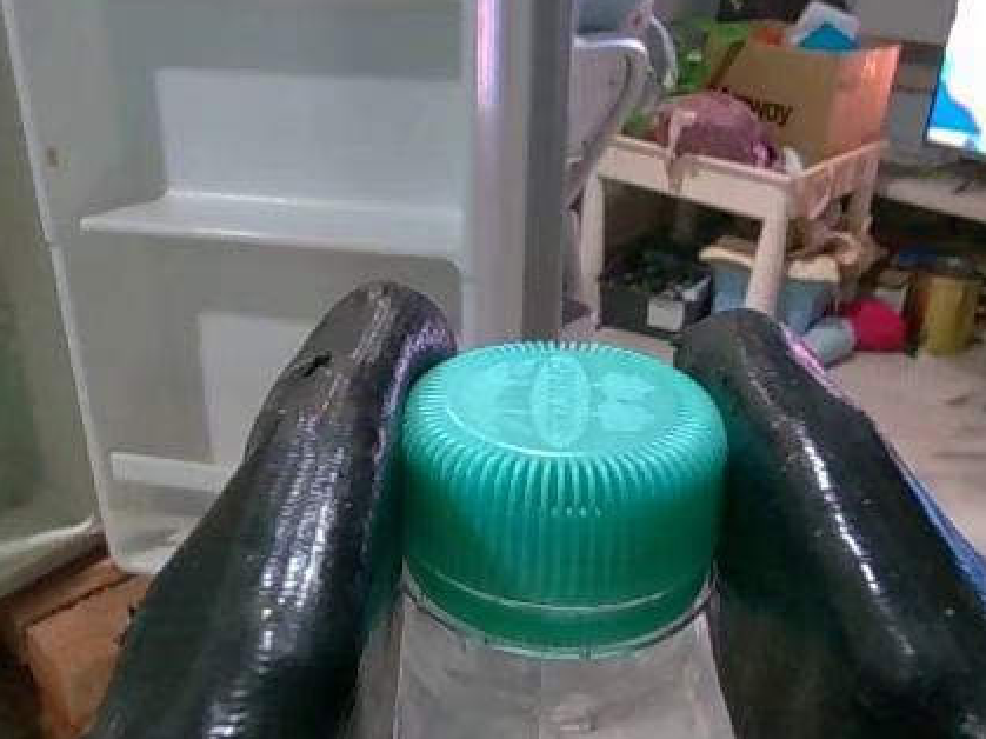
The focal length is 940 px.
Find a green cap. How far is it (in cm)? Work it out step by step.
Position in the image: (561, 464)
Edge pixels: (405, 496), (721, 496)
Size in pixels = 721 − 405 = 316 px
Actual size ≈ 2.7 cm
Depth = focal length × actual size / size in pixels = 940 × 2.7 / 316 = 8.0 cm
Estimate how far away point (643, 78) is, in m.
1.060
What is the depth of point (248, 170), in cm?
76.2
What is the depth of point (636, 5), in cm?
99.7
